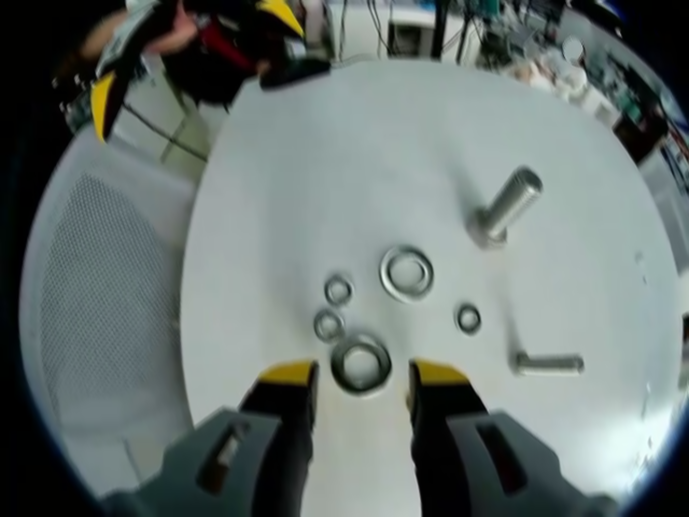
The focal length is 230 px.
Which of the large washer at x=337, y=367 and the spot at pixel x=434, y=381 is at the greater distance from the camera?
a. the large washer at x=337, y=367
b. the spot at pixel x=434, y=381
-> a. the large washer at x=337, y=367
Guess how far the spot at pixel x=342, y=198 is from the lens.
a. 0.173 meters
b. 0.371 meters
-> a. 0.173 meters
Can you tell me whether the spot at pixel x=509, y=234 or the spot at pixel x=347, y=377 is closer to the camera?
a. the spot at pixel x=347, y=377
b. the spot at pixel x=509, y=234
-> a. the spot at pixel x=347, y=377
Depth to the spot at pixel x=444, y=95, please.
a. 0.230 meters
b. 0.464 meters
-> a. 0.230 meters
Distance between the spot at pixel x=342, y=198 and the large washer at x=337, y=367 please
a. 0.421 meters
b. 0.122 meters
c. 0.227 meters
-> b. 0.122 meters
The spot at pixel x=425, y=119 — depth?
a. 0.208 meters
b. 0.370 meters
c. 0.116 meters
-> a. 0.208 meters
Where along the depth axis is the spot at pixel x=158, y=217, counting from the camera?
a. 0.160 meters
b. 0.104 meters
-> a. 0.160 meters
